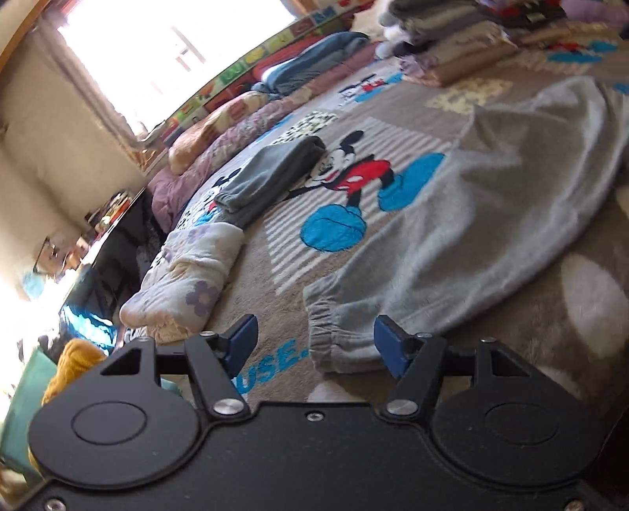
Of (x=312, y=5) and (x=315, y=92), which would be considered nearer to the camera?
(x=315, y=92)

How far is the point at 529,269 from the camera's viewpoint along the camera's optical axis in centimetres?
17.5

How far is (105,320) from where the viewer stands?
1.061 meters

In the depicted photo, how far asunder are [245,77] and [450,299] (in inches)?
69.87

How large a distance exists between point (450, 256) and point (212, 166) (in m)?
1.275

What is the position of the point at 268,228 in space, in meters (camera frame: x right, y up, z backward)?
(-0.080, 0.042, -0.493)

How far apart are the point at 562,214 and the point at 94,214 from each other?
7.643ft

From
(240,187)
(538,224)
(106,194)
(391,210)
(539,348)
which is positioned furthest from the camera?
(106,194)

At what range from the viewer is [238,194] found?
537mm

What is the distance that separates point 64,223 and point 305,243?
2185 mm

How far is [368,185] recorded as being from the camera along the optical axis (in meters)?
0.395

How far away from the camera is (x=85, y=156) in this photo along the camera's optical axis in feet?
4.810

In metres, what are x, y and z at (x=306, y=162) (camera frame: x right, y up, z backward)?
(-0.018, 0.184, -0.575)

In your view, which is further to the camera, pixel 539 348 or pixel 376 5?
pixel 376 5

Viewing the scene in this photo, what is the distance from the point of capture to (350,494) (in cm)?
3.7

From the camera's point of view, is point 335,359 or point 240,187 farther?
point 240,187

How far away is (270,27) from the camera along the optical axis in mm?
1481

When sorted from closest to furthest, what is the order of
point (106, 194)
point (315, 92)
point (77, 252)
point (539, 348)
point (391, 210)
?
1. point (539, 348)
2. point (391, 210)
3. point (315, 92)
4. point (77, 252)
5. point (106, 194)

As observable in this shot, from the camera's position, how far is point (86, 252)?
1381mm

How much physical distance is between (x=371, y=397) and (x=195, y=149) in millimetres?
1431

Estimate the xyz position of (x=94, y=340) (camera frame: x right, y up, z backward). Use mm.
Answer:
(-893, -356, -893)

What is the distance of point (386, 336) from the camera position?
11.5 centimetres

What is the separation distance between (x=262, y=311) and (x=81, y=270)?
3.516ft
